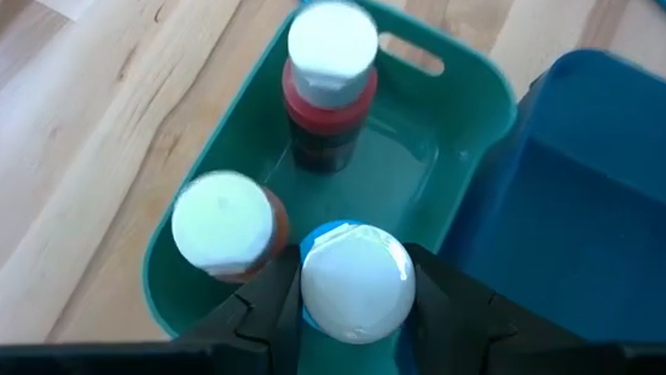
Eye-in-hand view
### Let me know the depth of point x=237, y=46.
222 mm

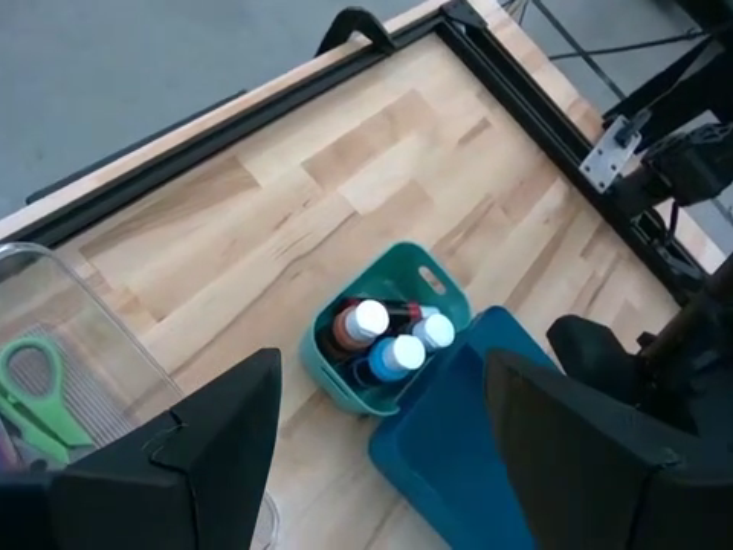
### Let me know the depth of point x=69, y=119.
1300 mm

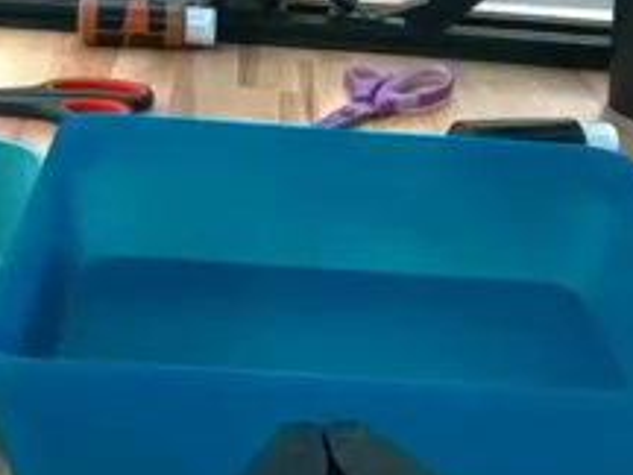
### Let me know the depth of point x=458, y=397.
270 mm

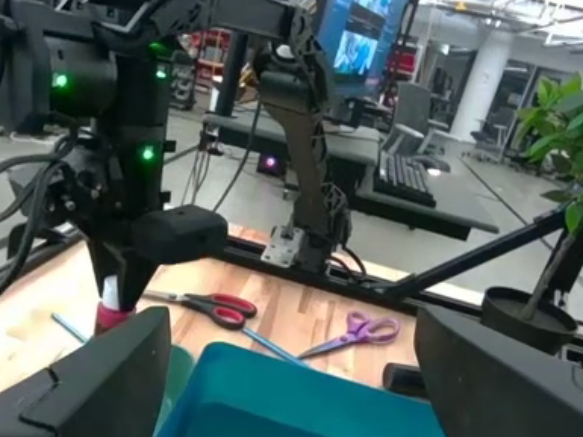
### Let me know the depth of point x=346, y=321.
733 mm

